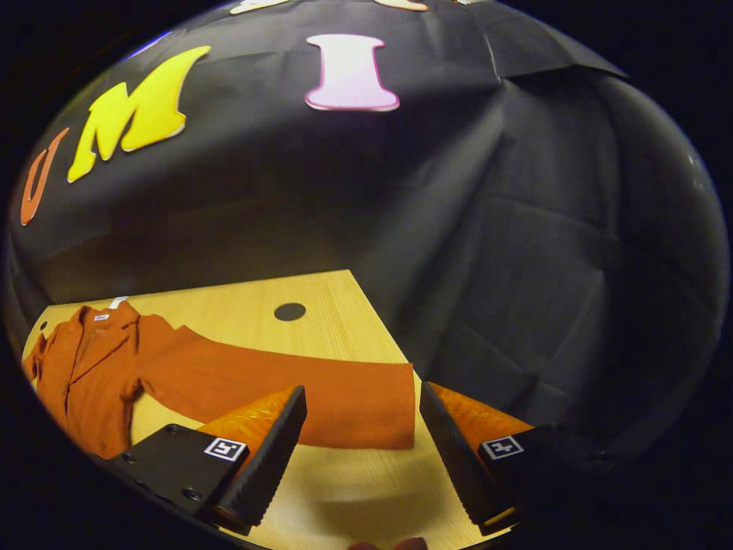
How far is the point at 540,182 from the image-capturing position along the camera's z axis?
39.2cm

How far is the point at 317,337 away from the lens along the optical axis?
0.346 metres

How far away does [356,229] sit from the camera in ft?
1.666

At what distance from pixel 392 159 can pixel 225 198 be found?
1.083ft

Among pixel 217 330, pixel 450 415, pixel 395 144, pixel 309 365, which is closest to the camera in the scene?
pixel 450 415

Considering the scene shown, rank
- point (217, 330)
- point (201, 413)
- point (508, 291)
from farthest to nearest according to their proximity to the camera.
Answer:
1. point (508, 291)
2. point (217, 330)
3. point (201, 413)

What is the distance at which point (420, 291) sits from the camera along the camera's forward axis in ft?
1.986

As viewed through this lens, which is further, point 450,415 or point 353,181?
point 353,181

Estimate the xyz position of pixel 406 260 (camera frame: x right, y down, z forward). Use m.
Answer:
(0.093, -0.040, 0.564)

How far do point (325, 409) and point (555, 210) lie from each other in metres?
0.554

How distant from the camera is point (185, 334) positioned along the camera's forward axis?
1.023 ft

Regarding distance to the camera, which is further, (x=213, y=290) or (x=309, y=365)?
(x=213, y=290)

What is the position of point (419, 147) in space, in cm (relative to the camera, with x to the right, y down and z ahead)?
(10.9, -29.7, 43.2)

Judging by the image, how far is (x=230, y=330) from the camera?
1.134 feet

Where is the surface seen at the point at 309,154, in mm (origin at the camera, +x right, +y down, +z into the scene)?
(-101, -245, 381)

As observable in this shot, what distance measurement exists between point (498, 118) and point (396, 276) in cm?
53.2

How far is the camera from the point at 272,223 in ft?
1.446

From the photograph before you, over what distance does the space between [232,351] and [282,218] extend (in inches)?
11.34

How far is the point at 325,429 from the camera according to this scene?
0.192 meters

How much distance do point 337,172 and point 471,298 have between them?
1.449ft

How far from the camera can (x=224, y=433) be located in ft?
0.230

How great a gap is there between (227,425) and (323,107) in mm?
490

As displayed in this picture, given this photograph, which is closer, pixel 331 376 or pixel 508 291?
pixel 331 376
